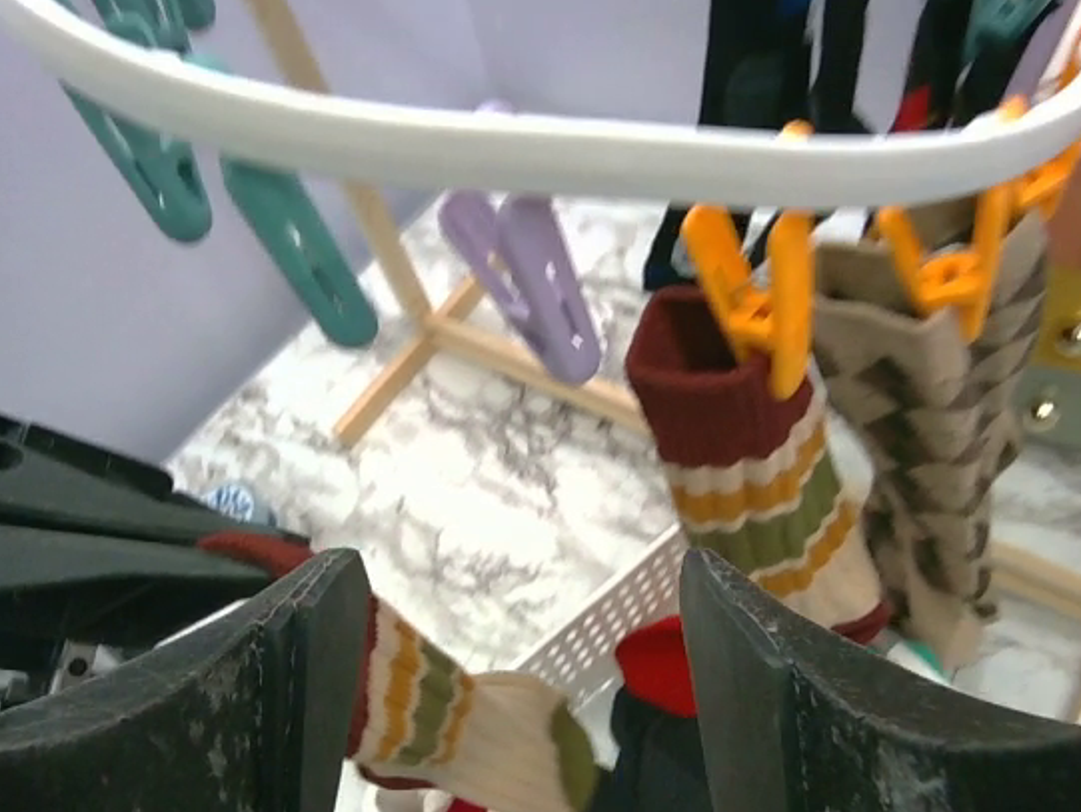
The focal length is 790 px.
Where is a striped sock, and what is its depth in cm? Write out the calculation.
Location: (758, 497)
Edges: (674, 498), (826, 443)
Size in the image = √((826 − 674)² + (498 − 443)²) = 162 px
True size ≈ 5.2 cm
Distance = focal length × true size / size in the image = 790 × 5.2 / 162 = 25.4 cm
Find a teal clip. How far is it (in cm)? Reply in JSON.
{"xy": [154, 163], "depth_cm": 21.2}
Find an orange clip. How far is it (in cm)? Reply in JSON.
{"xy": [768, 321], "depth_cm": 20.2}
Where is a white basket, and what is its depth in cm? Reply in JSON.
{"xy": [572, 661], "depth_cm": 51.7}
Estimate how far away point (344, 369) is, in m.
0.78
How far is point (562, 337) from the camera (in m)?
0.20
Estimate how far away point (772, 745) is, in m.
0.09
